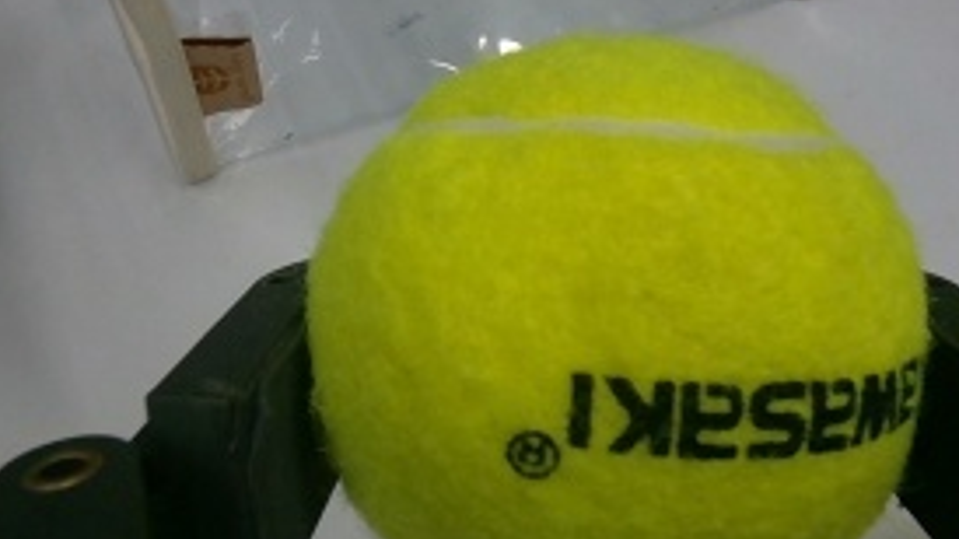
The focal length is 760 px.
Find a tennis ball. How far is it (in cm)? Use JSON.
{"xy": [621, 288], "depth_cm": 6.0}
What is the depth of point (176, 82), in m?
0.201
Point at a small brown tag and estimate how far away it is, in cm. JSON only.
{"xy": [218, 57], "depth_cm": 20.1}
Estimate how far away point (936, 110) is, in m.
0.296
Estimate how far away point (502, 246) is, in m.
0.063
